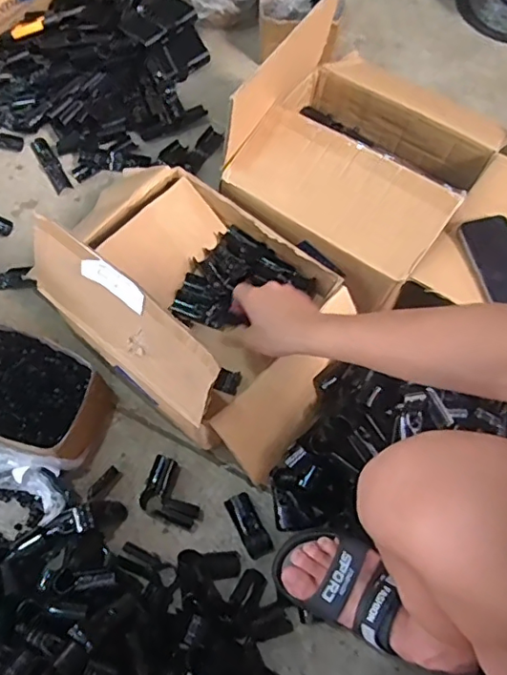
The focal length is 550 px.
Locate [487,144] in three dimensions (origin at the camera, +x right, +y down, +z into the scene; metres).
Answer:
(0.334, -0.281, 0.884)

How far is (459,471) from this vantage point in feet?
1.207

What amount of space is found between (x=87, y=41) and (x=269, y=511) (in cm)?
89.9

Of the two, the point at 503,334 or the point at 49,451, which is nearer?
the point at 503,334

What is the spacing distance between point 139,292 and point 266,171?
316mm

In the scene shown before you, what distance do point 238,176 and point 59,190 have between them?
35.3 cm

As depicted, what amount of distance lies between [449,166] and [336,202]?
0.245 m

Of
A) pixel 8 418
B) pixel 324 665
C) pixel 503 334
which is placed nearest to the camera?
pixel 503 334

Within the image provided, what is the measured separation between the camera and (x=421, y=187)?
30.94 inches

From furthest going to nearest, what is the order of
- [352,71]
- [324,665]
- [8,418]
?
1. [352,71]
2. [8,418]
3. [324,665]

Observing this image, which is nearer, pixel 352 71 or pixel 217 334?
pixel 217 334

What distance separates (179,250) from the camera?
810 millimetres

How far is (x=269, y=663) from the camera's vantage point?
69.5cm

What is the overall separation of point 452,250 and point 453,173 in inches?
8.69

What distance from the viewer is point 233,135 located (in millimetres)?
811

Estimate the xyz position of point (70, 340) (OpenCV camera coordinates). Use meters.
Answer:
(-0.301, 0.008, 0.854)

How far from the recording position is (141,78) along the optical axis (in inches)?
39.86

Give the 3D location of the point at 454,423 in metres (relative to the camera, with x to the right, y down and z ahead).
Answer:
(0.246, 0.113, 0.733)

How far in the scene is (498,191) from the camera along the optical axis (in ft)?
2.707

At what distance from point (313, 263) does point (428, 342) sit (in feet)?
0.986

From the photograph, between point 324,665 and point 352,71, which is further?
point 352,71

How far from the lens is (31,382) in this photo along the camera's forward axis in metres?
0.773

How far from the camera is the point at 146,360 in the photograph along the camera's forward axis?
0.664 m
